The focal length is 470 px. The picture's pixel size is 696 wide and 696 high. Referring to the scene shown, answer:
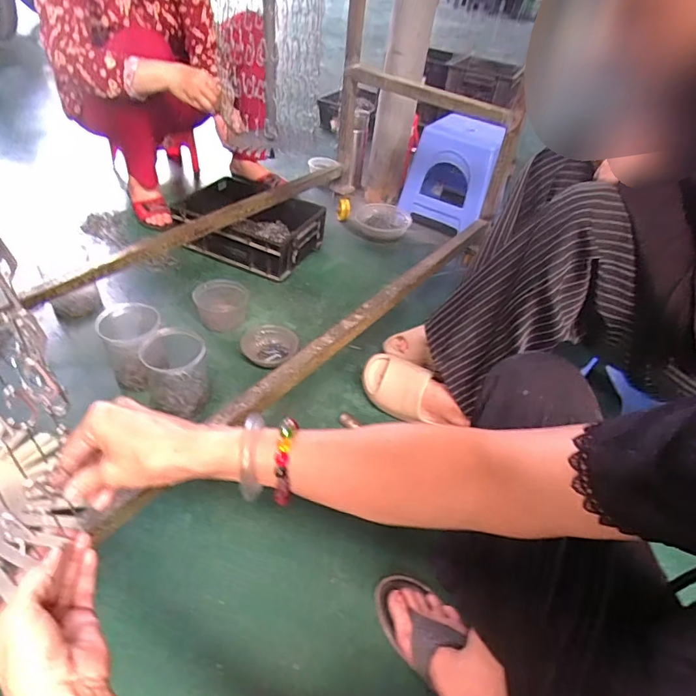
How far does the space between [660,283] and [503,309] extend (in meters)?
0.20

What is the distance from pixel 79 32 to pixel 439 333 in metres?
1.00

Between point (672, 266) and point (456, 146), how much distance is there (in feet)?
2.83

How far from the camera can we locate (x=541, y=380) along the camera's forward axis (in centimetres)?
47.7

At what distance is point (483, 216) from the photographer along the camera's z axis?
129.4cm

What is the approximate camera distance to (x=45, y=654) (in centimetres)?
31.4

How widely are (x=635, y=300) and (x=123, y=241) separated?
47.07 inches

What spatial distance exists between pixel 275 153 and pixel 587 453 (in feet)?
3.33

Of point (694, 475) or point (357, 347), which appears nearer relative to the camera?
point (694, 475)

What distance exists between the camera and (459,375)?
0.80 metres

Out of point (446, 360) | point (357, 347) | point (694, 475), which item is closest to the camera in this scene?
point (694, 475)

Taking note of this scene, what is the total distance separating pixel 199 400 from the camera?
852 millimetres

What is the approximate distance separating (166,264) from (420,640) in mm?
1005

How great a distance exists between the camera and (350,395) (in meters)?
0.94

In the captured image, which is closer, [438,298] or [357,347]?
[357,347]

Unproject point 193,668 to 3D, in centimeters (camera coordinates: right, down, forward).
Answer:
(-18.7, 39.0, 57.6)

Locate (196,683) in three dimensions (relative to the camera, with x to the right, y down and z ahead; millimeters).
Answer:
(-181, 401, 567)

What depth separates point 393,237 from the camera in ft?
4.63

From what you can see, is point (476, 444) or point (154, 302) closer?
point (476, 444)

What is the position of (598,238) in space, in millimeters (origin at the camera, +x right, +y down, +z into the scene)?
(324, -141, 612)

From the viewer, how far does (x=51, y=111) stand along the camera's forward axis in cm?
227.2

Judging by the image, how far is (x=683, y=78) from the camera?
26.48 inches

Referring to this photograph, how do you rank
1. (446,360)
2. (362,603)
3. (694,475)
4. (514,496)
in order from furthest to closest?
(446,360)
(362,603)
(514,496)
(694,475)
